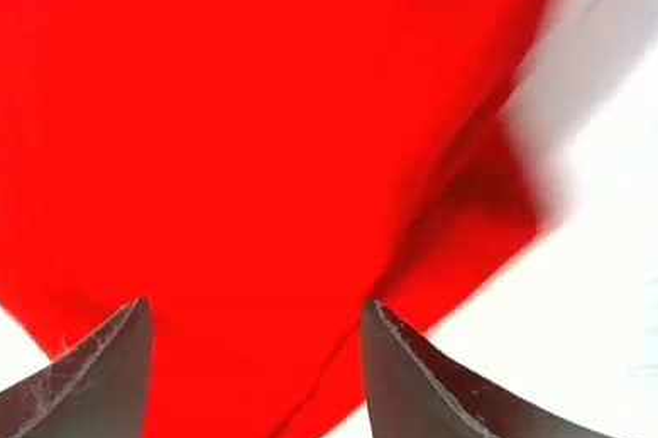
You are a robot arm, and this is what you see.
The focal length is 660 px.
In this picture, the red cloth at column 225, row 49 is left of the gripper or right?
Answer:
left
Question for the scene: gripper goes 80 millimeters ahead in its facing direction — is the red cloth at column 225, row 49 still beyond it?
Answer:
yes
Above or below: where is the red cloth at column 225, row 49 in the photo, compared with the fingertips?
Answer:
above
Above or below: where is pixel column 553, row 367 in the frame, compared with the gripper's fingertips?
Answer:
below
